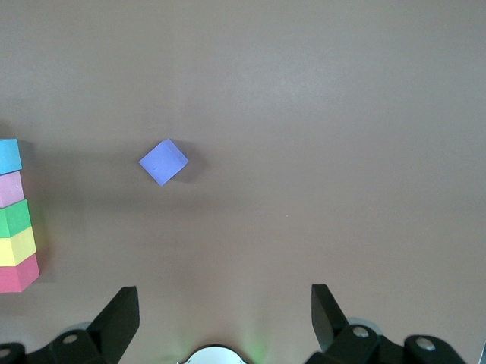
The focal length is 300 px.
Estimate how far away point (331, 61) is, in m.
0.56
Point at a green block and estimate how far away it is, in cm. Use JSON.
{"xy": [14, 215], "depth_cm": 56.7}
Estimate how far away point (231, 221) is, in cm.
63.1
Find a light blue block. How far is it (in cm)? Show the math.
Position in the image: (164, 161)
Opposite edges: (150, 174), (178, 149)
Apparent span = sqrt((178 - 150)^2 + (174 - 149)^2) = 38 px
True span: about 6.9 cm
Distance from the camera = focal length * true span / apparent span = 300 * 6.9 / 38 = 54.5 cm
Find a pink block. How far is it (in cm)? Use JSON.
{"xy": [16, 278], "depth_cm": 57.8}
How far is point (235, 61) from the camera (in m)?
0.55
